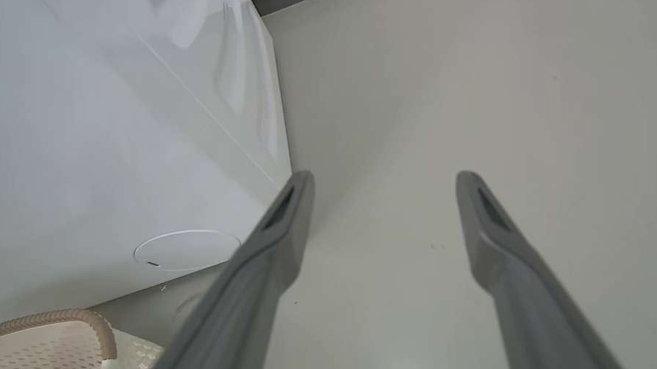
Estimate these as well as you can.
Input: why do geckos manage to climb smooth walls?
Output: Their toe pads are covered in tiny hairs that cling to surfaces.
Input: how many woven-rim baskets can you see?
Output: Just one
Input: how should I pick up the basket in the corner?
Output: Grip it gently by its rim and lift it slowly so it doesn't tip or bend.
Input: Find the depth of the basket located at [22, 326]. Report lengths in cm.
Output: 41.2
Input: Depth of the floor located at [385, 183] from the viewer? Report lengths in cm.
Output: 53.3
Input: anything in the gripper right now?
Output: No, it's empty
